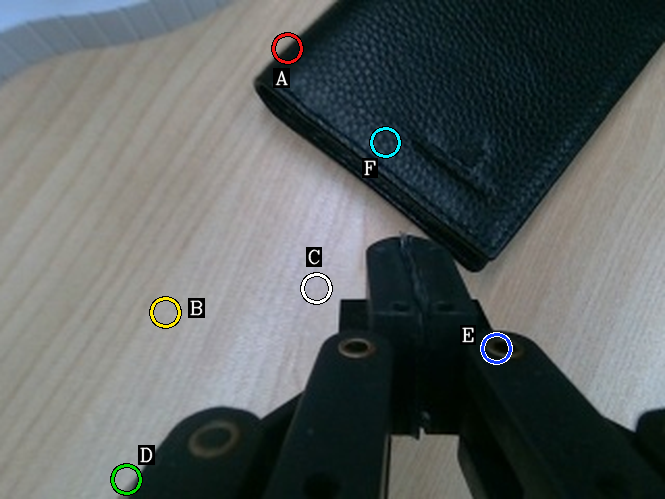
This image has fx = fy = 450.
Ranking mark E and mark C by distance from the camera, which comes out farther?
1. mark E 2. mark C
2

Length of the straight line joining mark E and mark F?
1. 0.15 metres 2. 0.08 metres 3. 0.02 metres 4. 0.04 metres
2

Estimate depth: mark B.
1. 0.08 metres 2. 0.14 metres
2

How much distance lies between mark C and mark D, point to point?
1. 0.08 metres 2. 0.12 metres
1

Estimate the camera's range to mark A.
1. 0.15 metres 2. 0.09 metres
1

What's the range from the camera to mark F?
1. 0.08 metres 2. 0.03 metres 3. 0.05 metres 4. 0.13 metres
4

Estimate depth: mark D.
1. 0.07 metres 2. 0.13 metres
2

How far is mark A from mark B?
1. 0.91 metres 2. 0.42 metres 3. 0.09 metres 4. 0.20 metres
3

